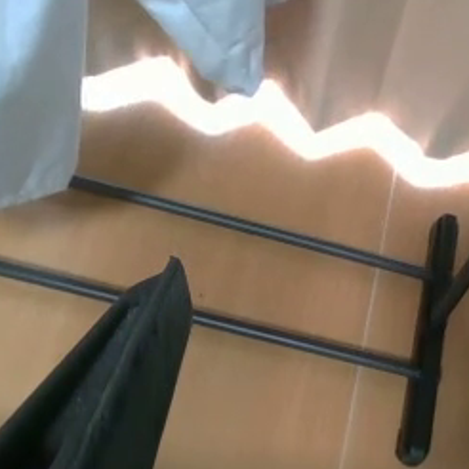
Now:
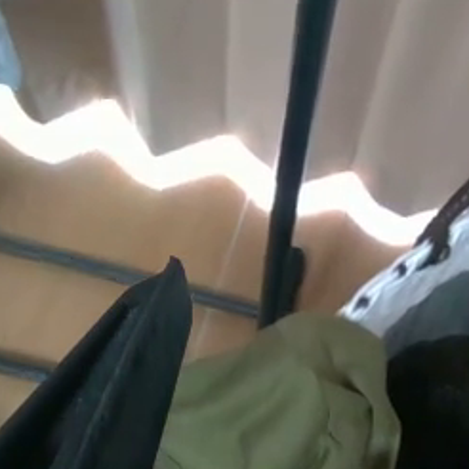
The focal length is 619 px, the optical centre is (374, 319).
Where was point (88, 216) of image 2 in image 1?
[258, 186]
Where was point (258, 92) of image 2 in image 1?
[418, 70]
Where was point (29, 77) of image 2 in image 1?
hidden
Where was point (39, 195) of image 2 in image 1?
[212, 166]
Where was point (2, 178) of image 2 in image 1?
[178, 150]
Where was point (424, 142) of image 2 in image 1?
out of view
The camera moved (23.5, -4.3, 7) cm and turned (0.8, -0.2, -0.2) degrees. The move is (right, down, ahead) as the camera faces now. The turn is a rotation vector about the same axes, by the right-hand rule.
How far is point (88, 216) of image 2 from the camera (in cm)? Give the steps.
Match in image 1: (258, 186)
Lens distortion: small
With the camera's turn undone = (258, 186) rotated by (-0.8, 0.2, 0.2) degrees = (261, 195)
Disparity in x = 261 − 88 = 173 px
Pixels from centre = 261 − 374 = -113 px
Depth = (focal length × move right − pixels from centre × move ahead) / disparity = (619 × 23.5 − (-113) × 7) / 173 = (14546.5 − (-791)) / 173 = 15337.5 / 173 = 88.7 cm
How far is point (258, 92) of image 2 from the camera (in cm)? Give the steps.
Match in image 1: (418, 70)
Lens distortion: small
With the camera's turn undone = (418, 70) rotated by (-0.8, 0.2, 0.2) degrees = (421, 80)
Disparity in x = 421 − 258 = 163 px
Pixels from centre = 421 − 374 = 47 px
Depth = (focal length × move right − pixels from centre × move ahead) / disparity = (619 × 23.5 − 47 × 7) / 163 = (14546.5 − 329) / 163 = 14217.5 / 163 = 87.2 cm
